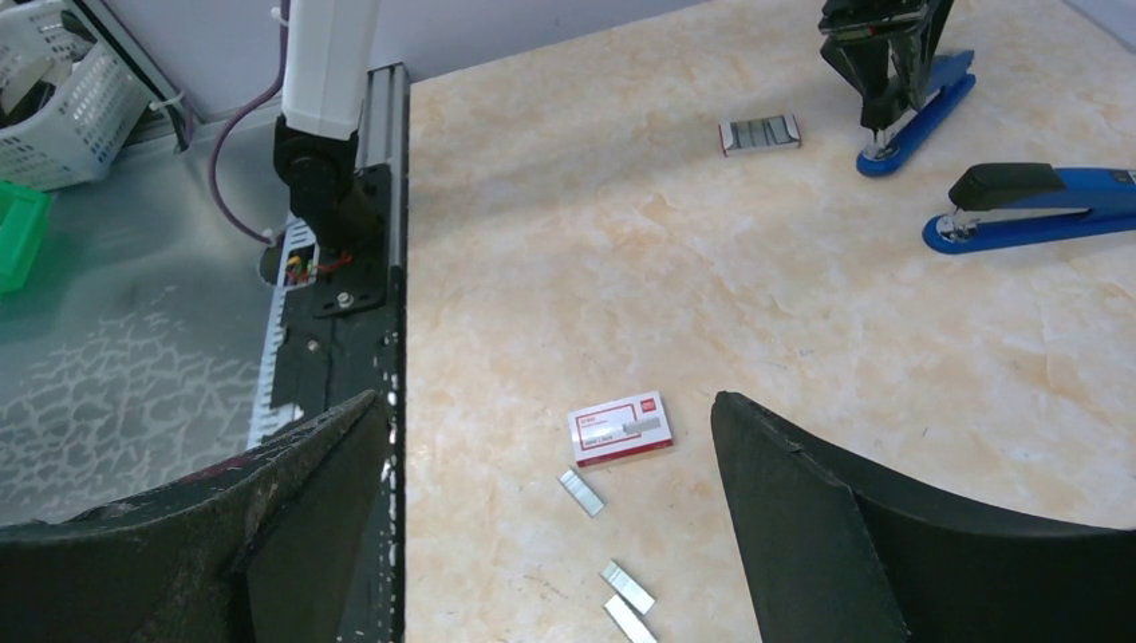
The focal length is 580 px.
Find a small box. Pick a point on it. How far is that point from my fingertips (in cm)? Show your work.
Where the fingertips would meet: pixel (552, 405), depth ≈ 14.9 cm
Small box: pixel (620, 427), depth ≈ 40.9 cm
Ahead = object depth - fingertip depth = 40.9 - 14.9 = 26.0 cm
Right of the fingertips ≈ 4.1 cm
Down from the fingertips ≈ 5.2 cm
Distance = √(ahead² + right² + down²) = √(26.0² + 4.1² + 5.2²) = 26.8 cm
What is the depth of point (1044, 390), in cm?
37.7
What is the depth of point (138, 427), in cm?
50.0
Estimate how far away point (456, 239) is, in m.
0.565
